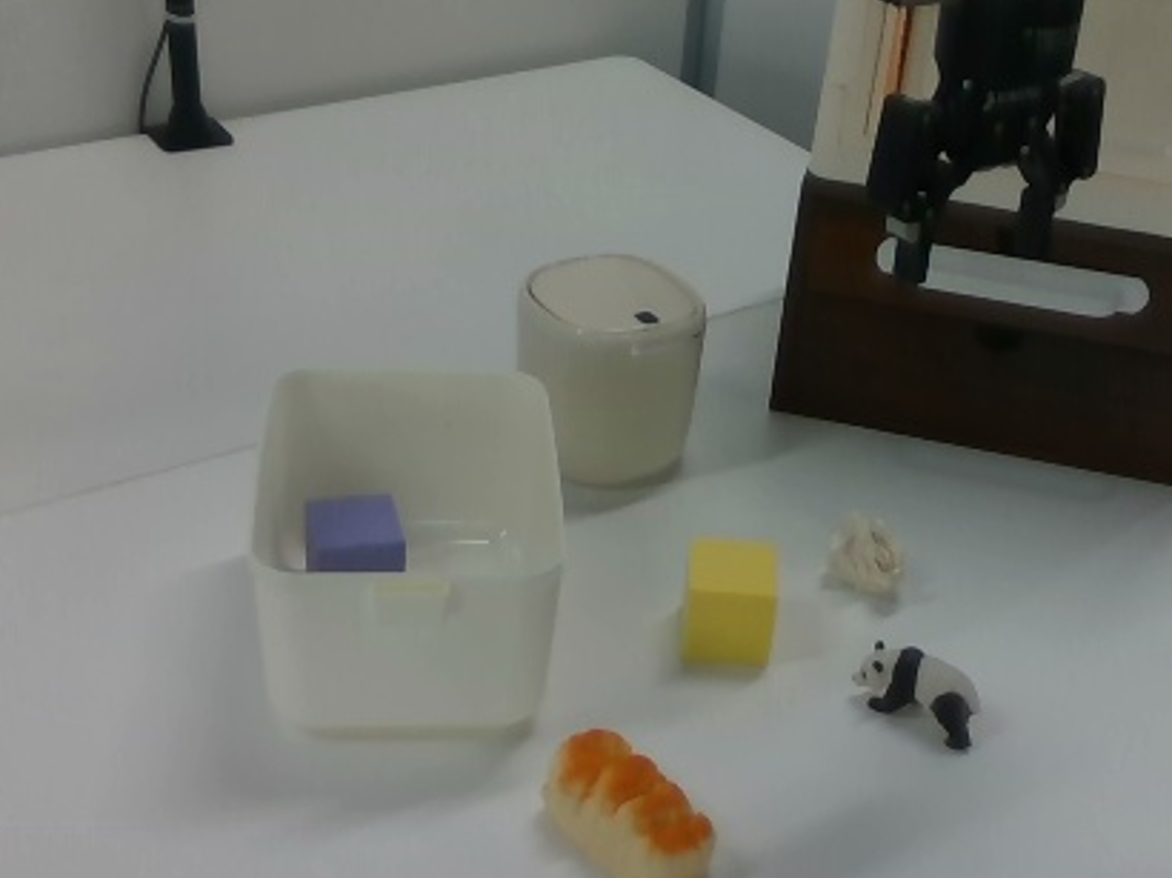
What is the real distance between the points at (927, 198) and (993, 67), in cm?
7.7
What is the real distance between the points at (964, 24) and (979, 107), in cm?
4.7
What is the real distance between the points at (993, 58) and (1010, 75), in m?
0.013
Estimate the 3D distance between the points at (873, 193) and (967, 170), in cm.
5.2
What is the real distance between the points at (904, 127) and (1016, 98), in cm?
7.3
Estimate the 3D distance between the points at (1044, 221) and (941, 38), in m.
0.135
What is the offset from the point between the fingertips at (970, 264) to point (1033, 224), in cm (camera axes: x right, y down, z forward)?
3.8, -2.5, 1.1
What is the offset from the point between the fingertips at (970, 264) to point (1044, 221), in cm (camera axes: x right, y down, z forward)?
4.3, -2.5, 0.2
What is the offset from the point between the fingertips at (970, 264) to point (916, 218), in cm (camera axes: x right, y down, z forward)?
-3.8, -1.9, -5.0
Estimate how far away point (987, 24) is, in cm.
90.3
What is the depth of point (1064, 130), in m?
0.998
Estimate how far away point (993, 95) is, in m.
0.938
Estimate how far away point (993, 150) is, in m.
0.956
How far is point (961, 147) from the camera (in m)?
0.944
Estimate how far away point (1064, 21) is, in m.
0.907
